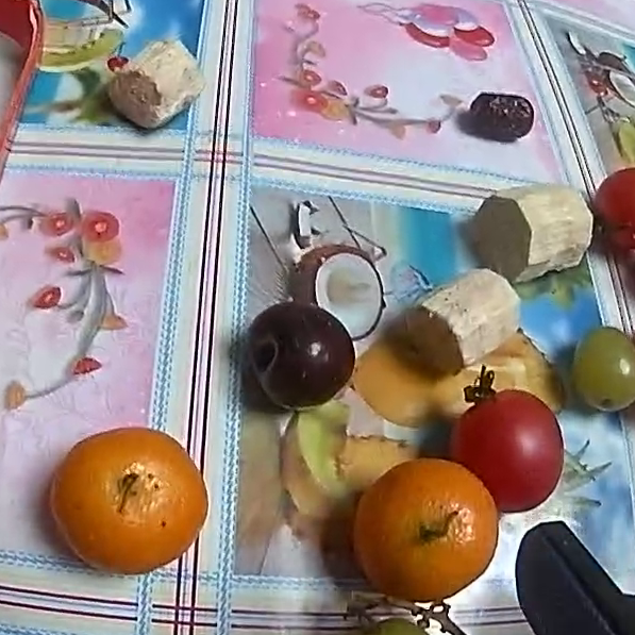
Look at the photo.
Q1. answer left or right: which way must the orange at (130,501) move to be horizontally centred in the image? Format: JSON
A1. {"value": "right"}

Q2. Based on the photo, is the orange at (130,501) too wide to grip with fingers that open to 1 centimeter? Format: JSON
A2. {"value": true}

